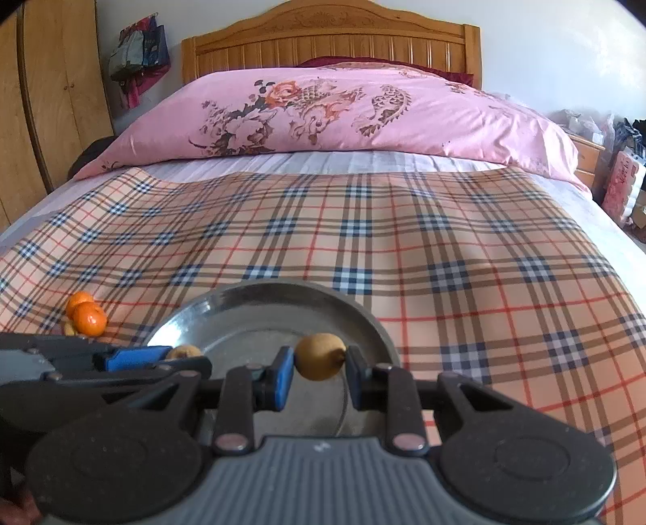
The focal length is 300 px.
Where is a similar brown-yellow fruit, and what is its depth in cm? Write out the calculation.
Pixel: (320, 355)
Opposite edges: (320, 332), (320, 381)
Size in pixels = 381 - 332 = 49 px
True size: about 2.3 cm
Depth = focal length * true size / size in pixels = 300 * 2.3 / 49 = 14.1 cm
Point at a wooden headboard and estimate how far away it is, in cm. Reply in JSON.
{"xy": [331, 36], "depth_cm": 139.7}
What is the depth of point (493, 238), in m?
0.324
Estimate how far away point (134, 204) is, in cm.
55.4
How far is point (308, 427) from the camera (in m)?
0.200
